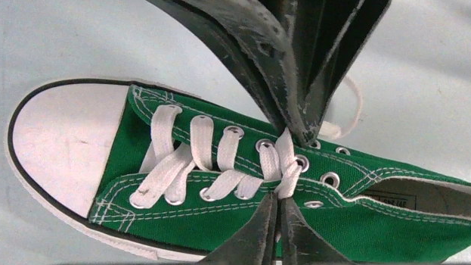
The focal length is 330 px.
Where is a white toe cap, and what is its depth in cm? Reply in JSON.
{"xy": [66, 123], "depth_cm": 15.7}
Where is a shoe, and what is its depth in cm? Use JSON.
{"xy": [148, 165], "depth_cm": 15.7}
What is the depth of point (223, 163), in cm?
14.9
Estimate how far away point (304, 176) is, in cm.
15.2
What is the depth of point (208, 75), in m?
0.220
